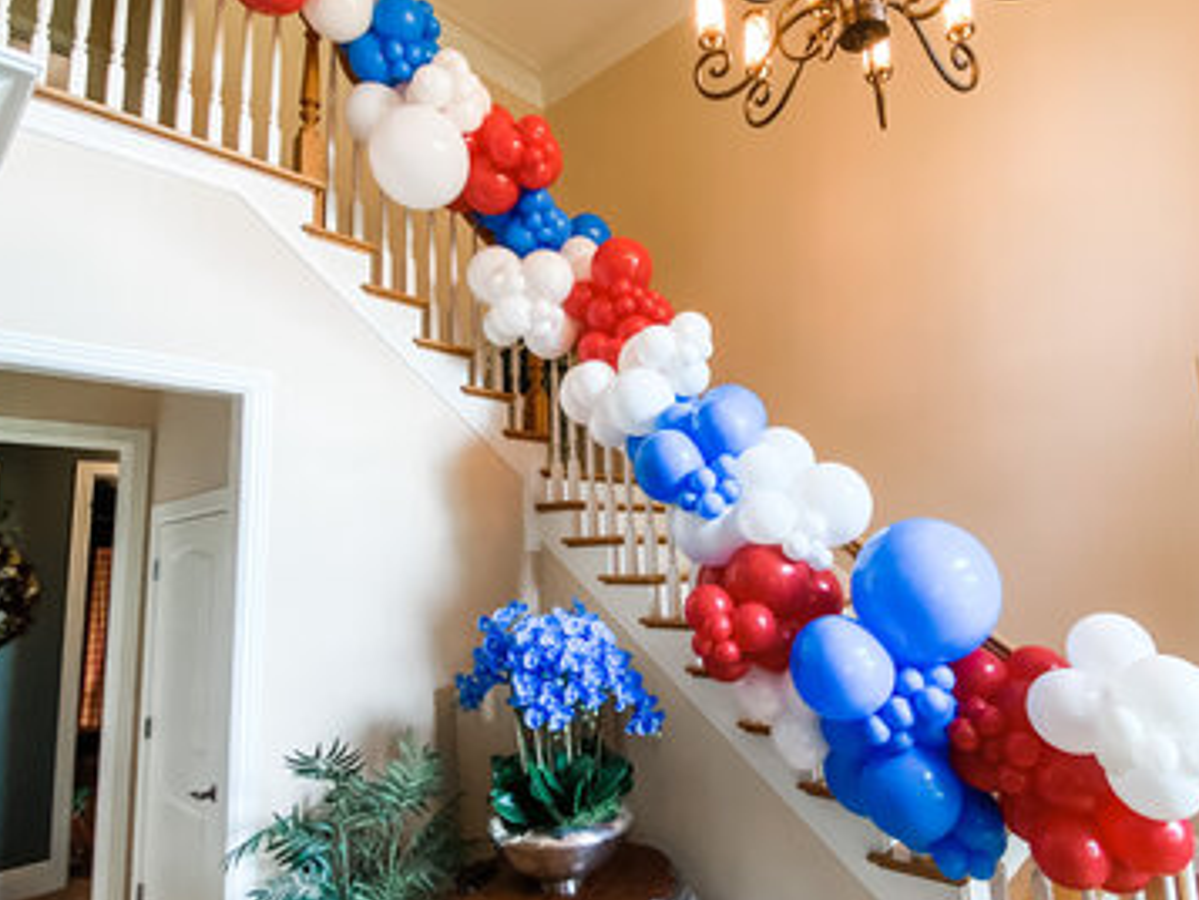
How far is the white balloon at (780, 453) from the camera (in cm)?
218.0
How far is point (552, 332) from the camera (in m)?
3.06
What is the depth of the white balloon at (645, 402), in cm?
239.6
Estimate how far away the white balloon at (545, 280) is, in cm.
303.0
